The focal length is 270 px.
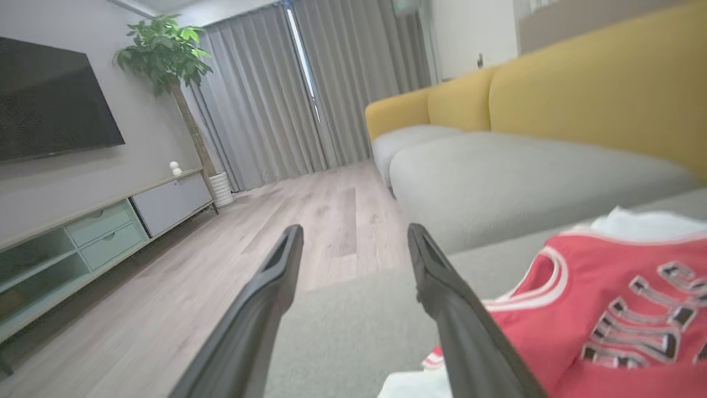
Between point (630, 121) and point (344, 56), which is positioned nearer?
point (630, 121)

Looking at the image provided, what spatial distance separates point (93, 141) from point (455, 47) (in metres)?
3.01

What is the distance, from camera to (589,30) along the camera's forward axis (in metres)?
1.08

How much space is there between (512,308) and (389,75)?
3.59 meters

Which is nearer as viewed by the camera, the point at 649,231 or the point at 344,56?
the point at 649,231

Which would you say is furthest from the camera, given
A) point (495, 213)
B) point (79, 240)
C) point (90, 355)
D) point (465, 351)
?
point (79, 240)

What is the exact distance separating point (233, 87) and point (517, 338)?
12.928ft

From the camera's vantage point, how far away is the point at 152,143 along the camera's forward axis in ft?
8.24

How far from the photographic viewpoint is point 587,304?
22.2 centimetres

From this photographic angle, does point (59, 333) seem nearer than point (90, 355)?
No

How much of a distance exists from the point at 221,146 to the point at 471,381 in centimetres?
406.1

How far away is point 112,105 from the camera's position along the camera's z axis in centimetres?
216.4

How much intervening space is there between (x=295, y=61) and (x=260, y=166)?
55.37 inches

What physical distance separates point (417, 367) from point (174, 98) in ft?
12.27

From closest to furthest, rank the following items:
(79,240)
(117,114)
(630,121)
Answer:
(630,121) → (79,240) → (117,114)

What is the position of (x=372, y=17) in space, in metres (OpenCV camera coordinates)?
(0.226, -2.290, 3.150)

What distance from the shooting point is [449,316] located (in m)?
0.07

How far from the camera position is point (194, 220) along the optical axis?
9.184 feet

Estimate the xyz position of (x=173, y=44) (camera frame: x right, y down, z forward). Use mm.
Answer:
(-1645, -1523, 2393)

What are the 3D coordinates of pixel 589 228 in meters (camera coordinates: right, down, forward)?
(0.338, 0.025, 0.374)

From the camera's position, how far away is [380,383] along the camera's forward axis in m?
0.24

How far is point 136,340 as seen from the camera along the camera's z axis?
1.05 metres

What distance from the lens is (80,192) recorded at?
1.75 metres
